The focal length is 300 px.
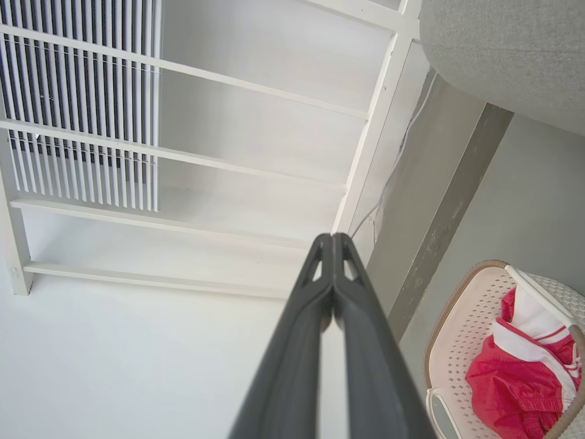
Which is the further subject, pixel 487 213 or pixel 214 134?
pixel 214 134

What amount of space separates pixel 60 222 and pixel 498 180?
1170mm

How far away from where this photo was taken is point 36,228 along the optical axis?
3.004ft

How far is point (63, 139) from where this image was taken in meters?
0.770

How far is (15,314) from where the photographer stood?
0.860 metres

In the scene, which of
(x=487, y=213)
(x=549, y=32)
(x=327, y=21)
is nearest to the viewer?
(x=549, y=32)

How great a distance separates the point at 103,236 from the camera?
94.2 cm

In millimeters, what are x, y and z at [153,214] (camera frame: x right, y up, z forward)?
(-429, 16, 969)

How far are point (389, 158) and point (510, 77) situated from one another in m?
0.756

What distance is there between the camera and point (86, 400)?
823mm

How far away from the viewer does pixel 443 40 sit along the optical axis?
0.310 meters

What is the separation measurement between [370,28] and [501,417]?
0.933 m

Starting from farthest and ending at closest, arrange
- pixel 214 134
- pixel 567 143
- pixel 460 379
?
pixel 214 134 > pixel 460 379 > pixel 567 143

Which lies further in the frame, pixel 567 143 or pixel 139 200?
pixel 139 200

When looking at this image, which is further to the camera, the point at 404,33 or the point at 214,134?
the point at 214,134

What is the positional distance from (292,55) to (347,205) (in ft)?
1.515

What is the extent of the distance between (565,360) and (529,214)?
9.83 inches

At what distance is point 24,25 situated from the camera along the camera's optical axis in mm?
635

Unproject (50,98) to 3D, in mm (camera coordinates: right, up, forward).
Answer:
(-567, 285, 731)

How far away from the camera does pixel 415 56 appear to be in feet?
2.639

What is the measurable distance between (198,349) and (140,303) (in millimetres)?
216

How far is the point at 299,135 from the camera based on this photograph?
3.147 feet

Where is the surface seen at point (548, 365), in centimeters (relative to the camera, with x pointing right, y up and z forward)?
(35.9, -20.7, 37.7)
